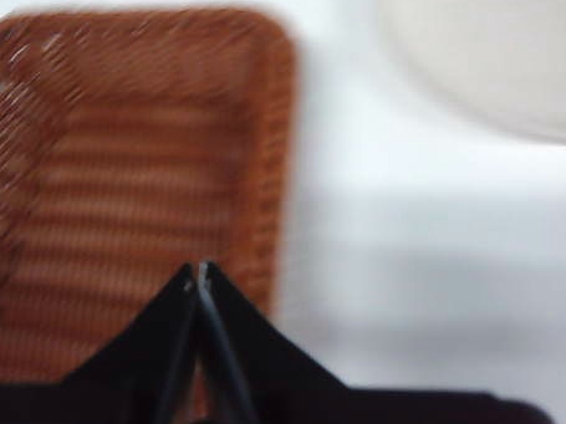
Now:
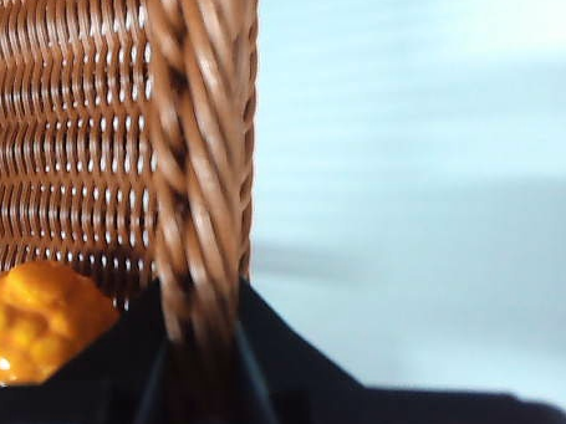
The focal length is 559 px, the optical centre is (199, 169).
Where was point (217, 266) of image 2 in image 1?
moved
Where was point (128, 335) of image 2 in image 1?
on the gripper
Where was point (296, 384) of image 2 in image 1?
on the gripper
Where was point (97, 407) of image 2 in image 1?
on the gripper
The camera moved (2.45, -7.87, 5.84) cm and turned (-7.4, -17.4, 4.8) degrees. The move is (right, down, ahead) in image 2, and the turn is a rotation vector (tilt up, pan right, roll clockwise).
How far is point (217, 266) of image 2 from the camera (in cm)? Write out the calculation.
Match in image 1: it moved, so can't triangulate
Depth by eye ≈ 9.5 cm
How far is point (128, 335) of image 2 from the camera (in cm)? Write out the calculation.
Match in image 1: it moves with the camera, so can't triangulate
Depth by eye ≈ 9.4 cm
